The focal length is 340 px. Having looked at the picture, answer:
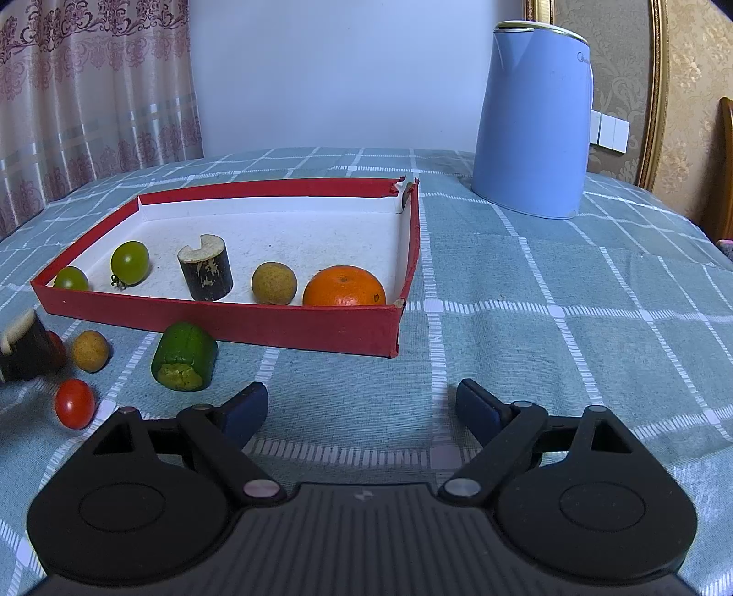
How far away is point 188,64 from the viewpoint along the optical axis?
1.01 m

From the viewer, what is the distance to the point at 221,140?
1191mm

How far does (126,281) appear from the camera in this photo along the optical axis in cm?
22.8

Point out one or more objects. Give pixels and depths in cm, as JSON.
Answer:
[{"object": "blue kettle", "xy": [533, 119], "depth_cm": 29.6}, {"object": "checked teal cloth", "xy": [549, 321], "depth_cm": 20.0}, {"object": "tray", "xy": [220, 319], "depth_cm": 17.6}, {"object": "green cucumber chunk", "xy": [184, 356], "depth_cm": 14.9}, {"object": "brown longan", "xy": [274, 283], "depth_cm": 19.9}, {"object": "red tomato", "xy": [74, 404], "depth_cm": 12.7}]

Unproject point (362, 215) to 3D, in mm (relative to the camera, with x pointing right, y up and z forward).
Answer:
(0, 85, 318)

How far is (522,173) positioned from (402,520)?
0.38 metres

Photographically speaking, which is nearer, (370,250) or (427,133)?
(370,250)

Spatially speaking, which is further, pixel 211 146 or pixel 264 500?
pixel 211 146

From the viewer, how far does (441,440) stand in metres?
0.14

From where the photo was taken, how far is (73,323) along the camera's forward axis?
204mm

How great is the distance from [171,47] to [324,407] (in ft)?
5.02

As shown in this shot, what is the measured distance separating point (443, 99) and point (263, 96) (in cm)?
63.2

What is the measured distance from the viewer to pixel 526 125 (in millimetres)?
304

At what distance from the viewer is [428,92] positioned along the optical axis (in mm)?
860

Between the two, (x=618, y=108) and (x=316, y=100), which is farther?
(x=316, y=100)

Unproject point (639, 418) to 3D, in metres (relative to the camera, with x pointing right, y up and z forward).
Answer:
(0.149, -0.061, 0.132)

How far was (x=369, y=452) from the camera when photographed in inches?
5.40

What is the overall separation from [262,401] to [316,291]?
0.247ft
